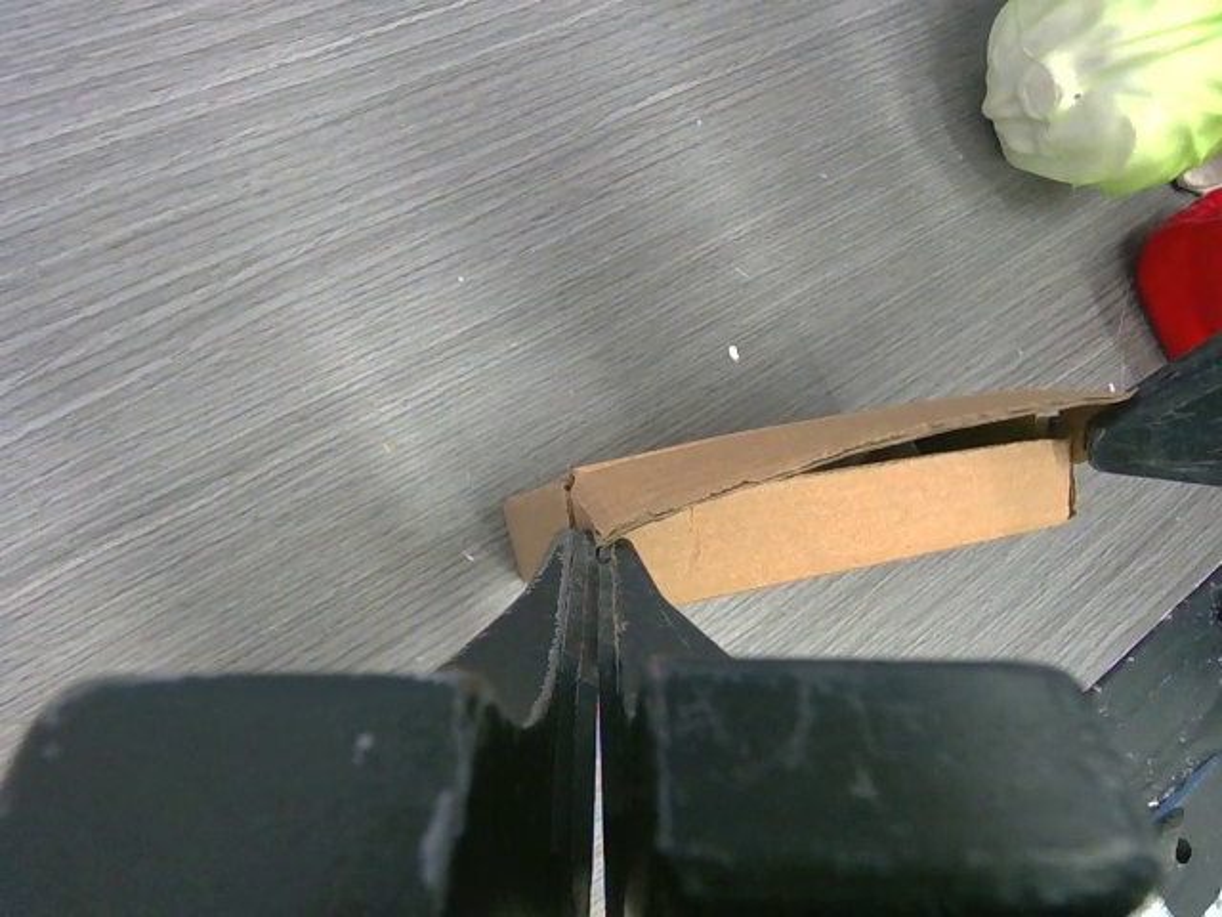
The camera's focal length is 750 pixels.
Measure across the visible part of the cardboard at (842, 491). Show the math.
Physical size ≈ 15.0 cm
Opposite edges: (518, 557), (1081, 443)
Apparent size = √((1081 - 518)² + (557 - 443)²) = 574 px
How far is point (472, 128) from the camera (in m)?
0.24
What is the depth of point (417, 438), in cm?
22.4
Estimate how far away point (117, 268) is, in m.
0.20
